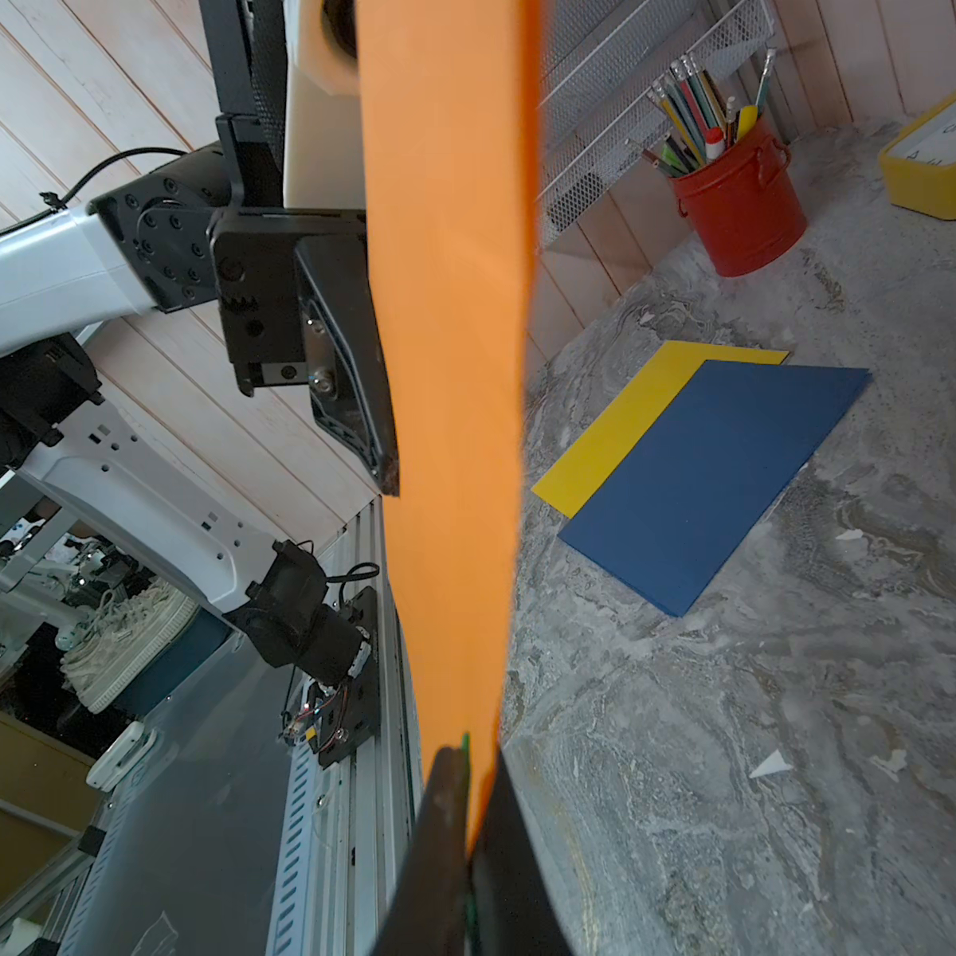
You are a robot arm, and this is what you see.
Say how far the tool tip is from the green paperclip @ (472, 915). Round it. Answer: approximately 1 inch
